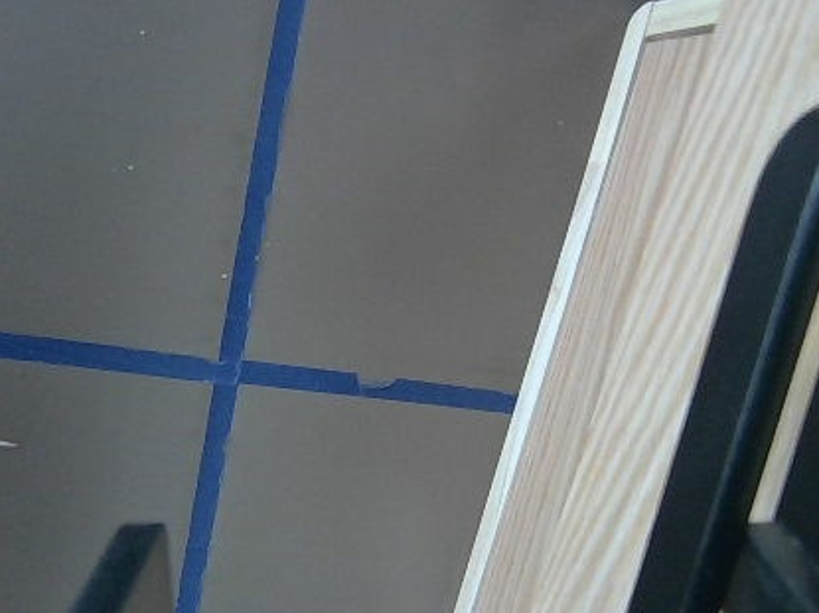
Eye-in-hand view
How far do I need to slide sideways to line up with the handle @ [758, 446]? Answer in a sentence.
Measured sideways from the fingers, the position of the handle @ [758, 446] is 4.3 centimeters right.
